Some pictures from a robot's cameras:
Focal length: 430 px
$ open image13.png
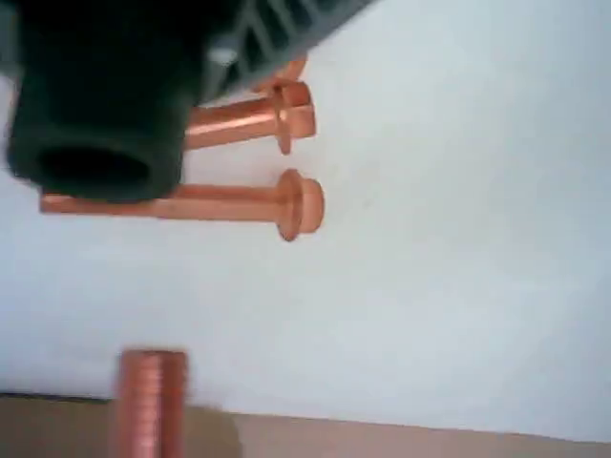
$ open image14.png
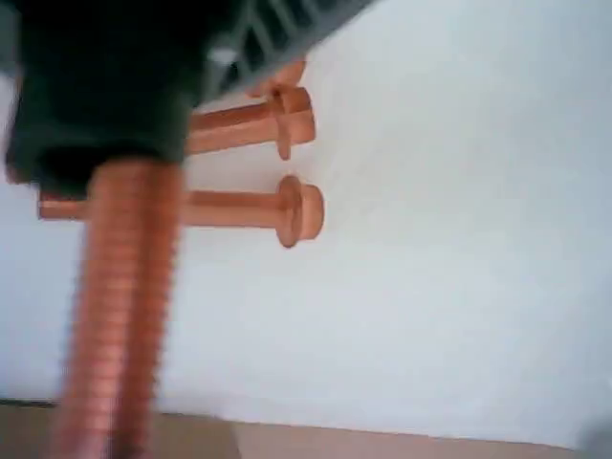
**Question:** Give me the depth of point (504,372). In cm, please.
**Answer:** About 18 centimetres

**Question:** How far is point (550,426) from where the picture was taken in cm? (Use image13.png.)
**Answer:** About 17 centimetres

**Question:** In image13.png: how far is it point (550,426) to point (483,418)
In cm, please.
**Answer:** About 3 centimetres

